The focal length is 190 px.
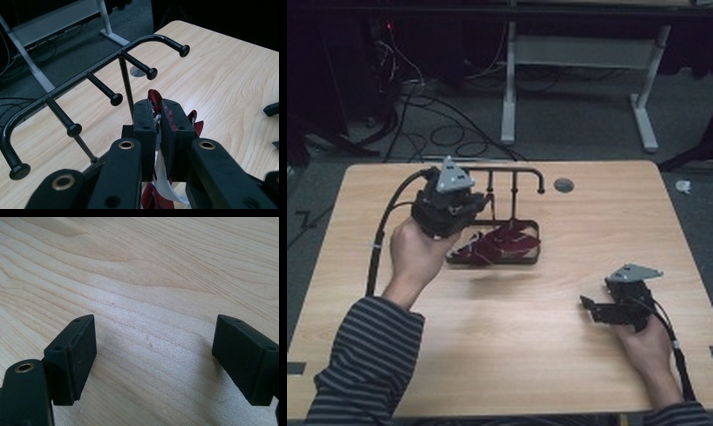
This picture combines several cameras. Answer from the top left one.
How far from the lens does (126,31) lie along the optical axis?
1831 millimetres

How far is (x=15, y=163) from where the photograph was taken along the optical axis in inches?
5.26

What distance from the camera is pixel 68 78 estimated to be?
4.837ft

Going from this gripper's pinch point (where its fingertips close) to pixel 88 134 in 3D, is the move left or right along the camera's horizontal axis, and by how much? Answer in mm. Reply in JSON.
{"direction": "left", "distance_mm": 108}

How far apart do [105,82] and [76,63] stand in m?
1.24

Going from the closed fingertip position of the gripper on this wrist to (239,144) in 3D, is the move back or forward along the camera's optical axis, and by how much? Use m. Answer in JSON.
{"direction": "forward", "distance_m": 0.207}

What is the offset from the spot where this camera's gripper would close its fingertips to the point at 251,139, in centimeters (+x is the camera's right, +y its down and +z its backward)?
(18.2, 5.3, -20.9)

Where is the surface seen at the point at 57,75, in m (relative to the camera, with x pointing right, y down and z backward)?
(-0.658, -0.235, -1.514)

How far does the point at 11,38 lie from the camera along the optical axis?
1.28 meters

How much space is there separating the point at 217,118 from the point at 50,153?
31.9 centimetres

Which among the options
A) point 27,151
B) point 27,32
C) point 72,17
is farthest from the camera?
point 72,17

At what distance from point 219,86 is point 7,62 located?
1857mm

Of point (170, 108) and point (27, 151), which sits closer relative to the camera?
point (170, 108)

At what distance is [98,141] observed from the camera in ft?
1.17

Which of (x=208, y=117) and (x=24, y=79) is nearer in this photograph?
(x=208, y=117)

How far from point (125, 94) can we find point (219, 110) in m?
0.20

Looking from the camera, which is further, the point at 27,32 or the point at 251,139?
the point at 27,32

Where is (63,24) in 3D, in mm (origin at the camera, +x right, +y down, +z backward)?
(-603, -644, -1497)

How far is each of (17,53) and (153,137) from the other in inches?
78.95

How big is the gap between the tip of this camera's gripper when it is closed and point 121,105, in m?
0.30

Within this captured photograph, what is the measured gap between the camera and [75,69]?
1.54 metres

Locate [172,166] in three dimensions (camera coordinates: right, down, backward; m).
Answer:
(0.014, 0.027, -0.082)

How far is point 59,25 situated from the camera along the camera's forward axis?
4.851 ft

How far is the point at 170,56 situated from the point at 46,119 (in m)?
0.34

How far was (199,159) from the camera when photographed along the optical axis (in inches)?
2.56

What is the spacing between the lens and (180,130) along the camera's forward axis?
0.08 meters

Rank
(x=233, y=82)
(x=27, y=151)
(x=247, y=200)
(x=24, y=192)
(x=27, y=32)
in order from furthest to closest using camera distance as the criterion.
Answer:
(x=27, y=32)
(x=233, y=82)
(x=27, y=151)
(x=24, y=192)
(x=247, y=200)
